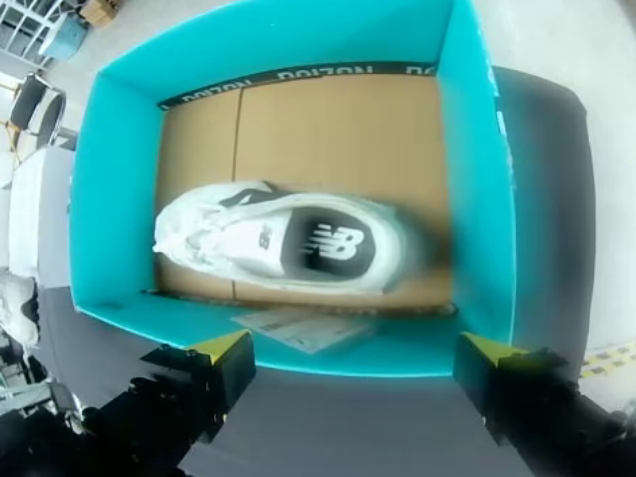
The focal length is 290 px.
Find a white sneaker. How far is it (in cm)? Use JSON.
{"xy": [309, 243], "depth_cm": 25.4}
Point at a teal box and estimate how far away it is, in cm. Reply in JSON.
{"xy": [402, 20], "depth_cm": 20.5}
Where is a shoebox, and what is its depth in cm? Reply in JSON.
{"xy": [342, 88], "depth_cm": 30.6}
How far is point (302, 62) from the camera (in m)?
0.276
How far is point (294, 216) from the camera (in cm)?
23.2
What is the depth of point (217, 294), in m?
0.325
